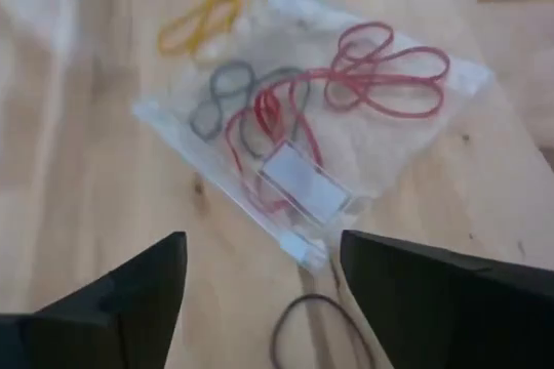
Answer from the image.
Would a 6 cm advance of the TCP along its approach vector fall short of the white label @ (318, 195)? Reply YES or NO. YES
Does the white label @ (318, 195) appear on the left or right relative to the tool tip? Right
